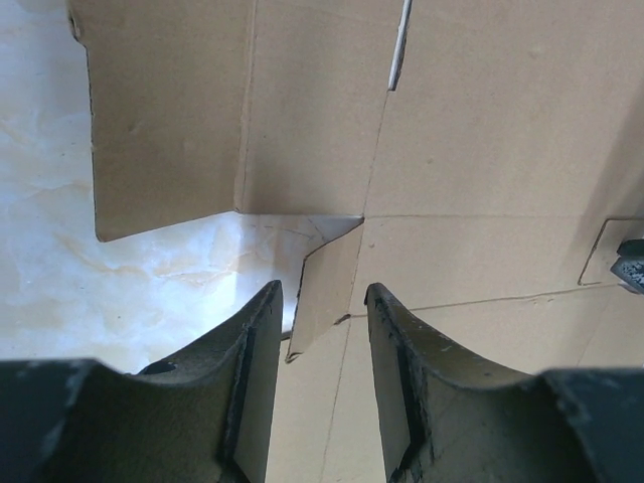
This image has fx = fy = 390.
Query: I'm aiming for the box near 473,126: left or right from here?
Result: right
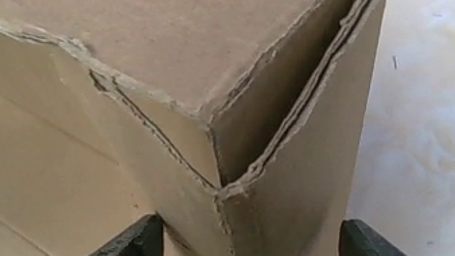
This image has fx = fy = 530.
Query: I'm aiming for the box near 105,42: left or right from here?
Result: left
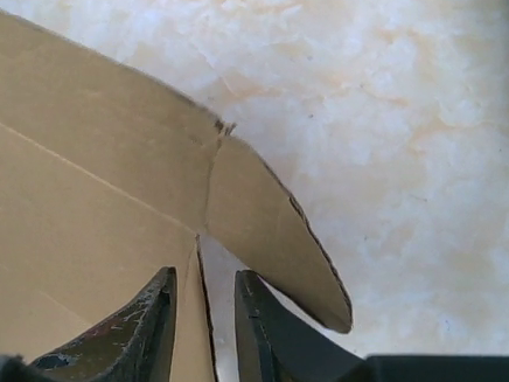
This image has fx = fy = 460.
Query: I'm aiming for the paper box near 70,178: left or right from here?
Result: left
